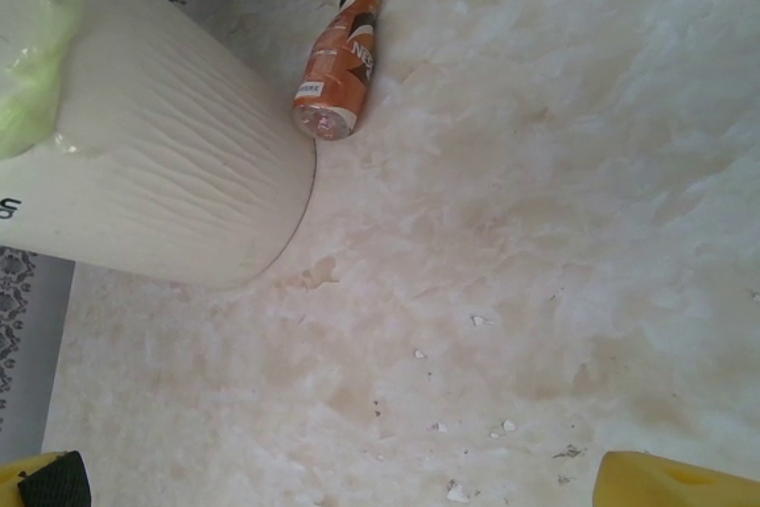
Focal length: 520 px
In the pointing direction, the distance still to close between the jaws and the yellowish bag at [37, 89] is 25.1 cm.
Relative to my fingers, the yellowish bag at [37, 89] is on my left.
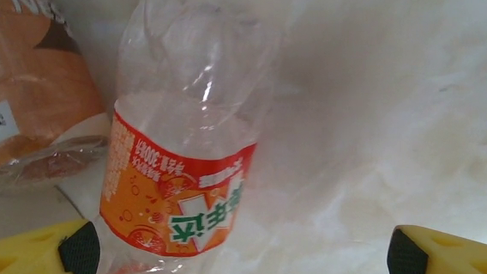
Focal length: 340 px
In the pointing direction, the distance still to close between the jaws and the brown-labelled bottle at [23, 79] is 5.2 cm.
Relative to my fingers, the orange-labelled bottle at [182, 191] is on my left.
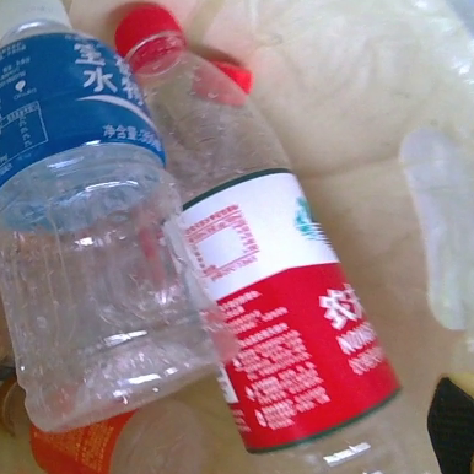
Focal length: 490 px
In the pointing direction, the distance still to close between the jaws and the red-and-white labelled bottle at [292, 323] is 6.1 cm.
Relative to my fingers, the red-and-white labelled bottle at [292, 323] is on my right.
